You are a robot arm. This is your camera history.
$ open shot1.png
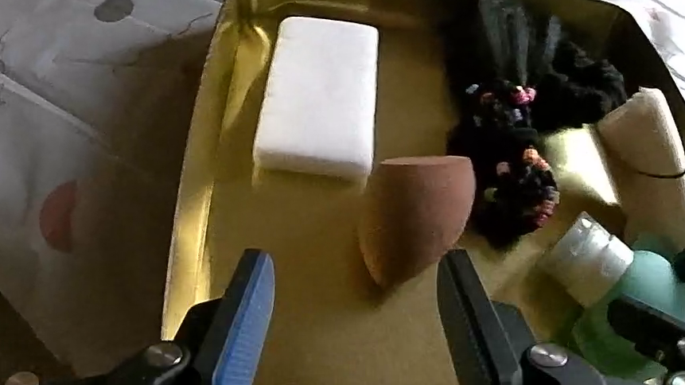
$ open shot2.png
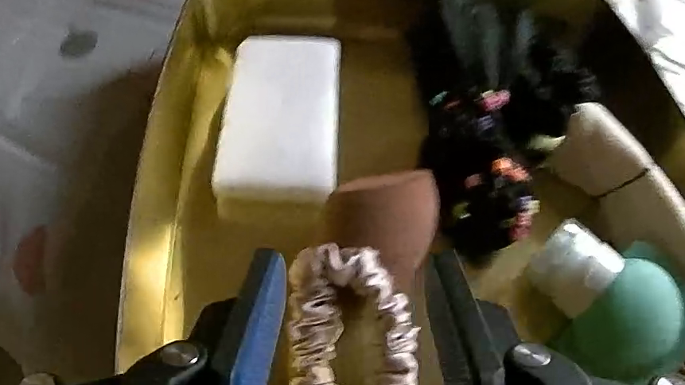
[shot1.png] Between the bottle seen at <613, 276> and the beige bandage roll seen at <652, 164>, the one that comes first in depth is the bottle.
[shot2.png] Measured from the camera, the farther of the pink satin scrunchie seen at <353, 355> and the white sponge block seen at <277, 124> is the white sponge block.
